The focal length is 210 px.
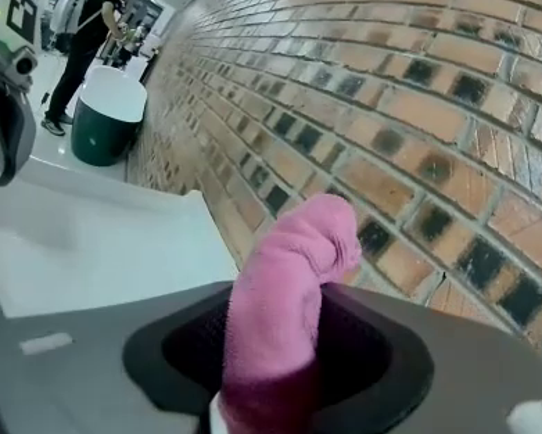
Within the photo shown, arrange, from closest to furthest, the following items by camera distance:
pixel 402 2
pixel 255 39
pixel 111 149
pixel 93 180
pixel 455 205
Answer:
pixel 455 205
pixel 402 2
pixel 93 180
pixel 255 39
pixel 111 149

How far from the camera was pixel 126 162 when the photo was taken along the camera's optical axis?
1.80 m

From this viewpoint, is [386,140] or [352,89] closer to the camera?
[386,140]

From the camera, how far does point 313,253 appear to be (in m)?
0.10

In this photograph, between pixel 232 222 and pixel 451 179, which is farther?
pixel 232 222

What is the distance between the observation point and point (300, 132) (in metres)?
0.37

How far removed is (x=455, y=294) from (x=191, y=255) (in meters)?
0.46

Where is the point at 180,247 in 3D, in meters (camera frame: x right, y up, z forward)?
(-0.203, -0.073, 0.464)

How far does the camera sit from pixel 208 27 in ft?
3.39

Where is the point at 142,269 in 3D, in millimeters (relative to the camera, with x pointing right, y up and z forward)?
(-252, -110, 385)

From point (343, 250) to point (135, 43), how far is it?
4204 millimetres

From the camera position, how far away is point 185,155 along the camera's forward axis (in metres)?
0.74

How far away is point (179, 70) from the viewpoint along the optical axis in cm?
121.5

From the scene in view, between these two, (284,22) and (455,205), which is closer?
(455,205)

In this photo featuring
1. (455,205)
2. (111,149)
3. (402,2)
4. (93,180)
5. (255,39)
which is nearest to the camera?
(455,205)

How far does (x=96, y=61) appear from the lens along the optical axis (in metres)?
2.31

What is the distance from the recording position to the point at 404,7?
0.23 m

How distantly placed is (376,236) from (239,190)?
1.024 feet

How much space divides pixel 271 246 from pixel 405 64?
13.69 inches

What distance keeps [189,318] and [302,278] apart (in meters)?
0.05

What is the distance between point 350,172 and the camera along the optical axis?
294 mm

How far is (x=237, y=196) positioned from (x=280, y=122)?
0.19 metres

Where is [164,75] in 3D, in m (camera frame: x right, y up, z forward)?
(-1.050, 1.309, 1.611)
